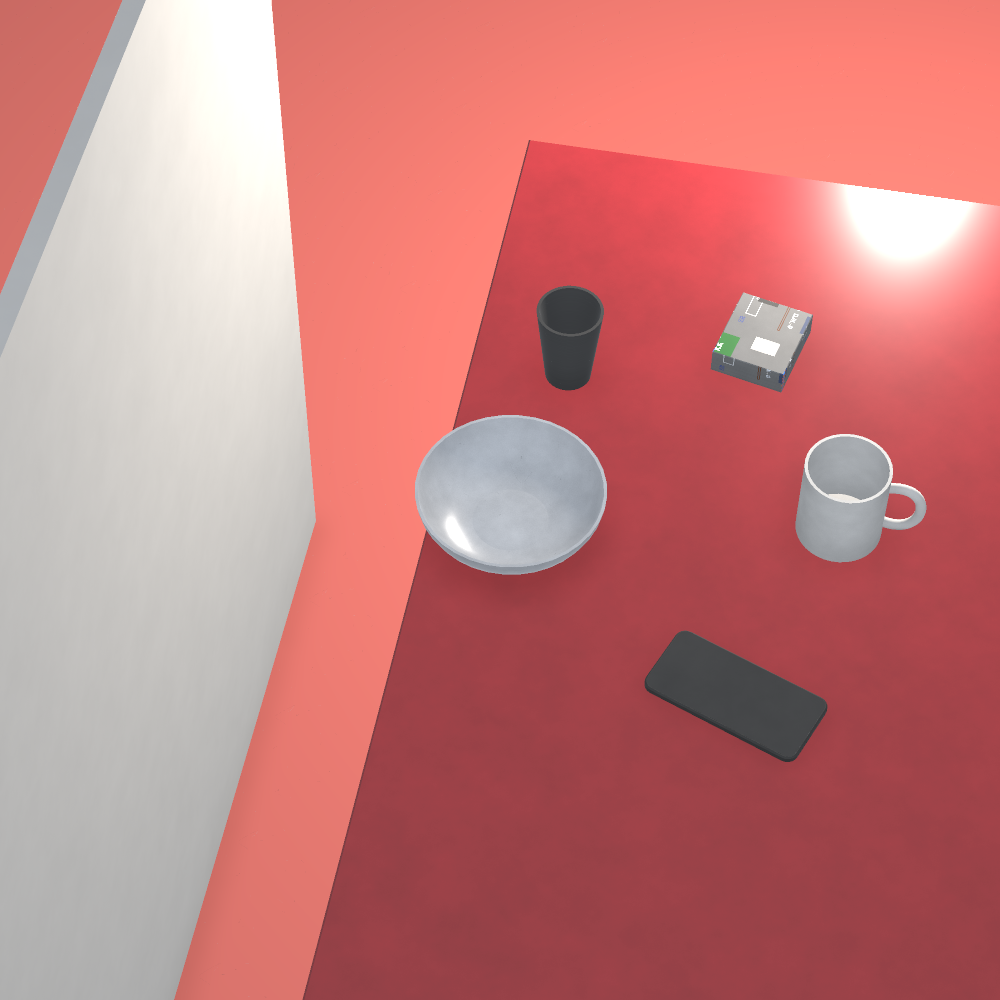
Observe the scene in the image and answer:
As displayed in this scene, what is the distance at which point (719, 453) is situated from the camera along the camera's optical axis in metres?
2.57

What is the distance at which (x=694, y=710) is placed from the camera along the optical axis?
237.6 cm

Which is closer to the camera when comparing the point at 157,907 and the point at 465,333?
the point at 157,907

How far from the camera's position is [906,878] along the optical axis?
89.81 inches

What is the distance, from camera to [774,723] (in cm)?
236.8

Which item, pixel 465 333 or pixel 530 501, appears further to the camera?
pixel 465 333

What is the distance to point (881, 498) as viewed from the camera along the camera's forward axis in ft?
7.97

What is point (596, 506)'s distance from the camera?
2.49 meters

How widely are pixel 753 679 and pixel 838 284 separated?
507 mm

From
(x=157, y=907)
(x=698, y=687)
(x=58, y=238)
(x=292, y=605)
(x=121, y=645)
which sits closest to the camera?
(x=58, y=238)

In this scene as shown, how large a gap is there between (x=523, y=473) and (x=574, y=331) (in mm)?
168

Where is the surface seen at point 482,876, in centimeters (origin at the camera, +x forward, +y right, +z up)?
(228.1, -1.5, -32.7)

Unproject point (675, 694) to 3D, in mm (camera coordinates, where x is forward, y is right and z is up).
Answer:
(2386, 160, -177)

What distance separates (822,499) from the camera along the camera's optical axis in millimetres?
2426

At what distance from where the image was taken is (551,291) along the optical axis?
8.434 ft

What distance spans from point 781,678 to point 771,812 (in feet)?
0.45

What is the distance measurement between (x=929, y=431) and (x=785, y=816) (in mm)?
470
